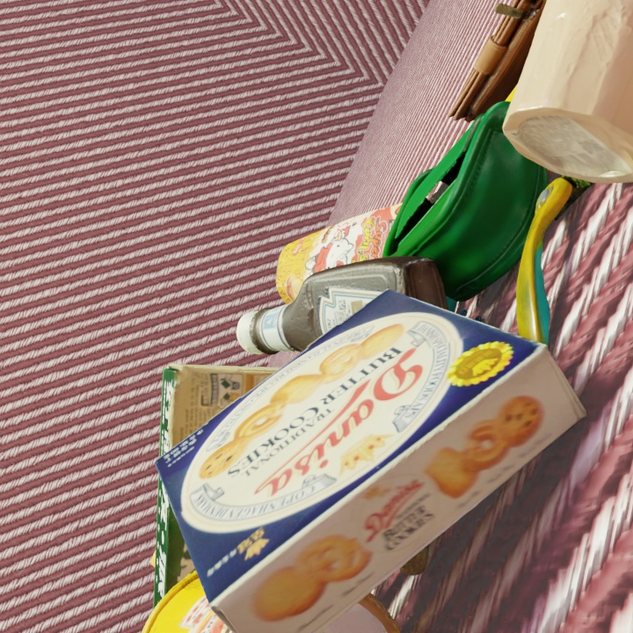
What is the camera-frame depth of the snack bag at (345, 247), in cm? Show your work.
Opposite edges: (275, 279), (394, 219)
True size across the view ~ 14.1 cm
Size in pixels = sqrt((394 - 275)**2 + (279 - 219)**2) = 133 px
Focal length ~ 810 px
Distance from the camera = focal length * true size / size in pixels = 810 * 14.1 / 133 = 85.9 cm
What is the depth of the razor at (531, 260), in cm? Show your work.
Opposite edges: (567, 178), (524, 338)
True size across the view ~ 9.5 cm
Size in pixels = sqrt((567 - 524)**2 + (338 - 178)**2) = 166 px
Distance from the camera = focal length * true size / size in pixels = 810 * 9.5 / 166 = 46.4 cm
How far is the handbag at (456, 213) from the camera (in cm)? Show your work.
Opposite edges: (385, 257), (506, 139)
True size across the view ~ 12.2 cm
Size in pixels = sqrt((506 - 385)**2 + (257 - 139)**2) = 169 px
Distance from the camera = focal length * true size / size in pixels = 810 * 12.2 / 169 = 58.5 cm
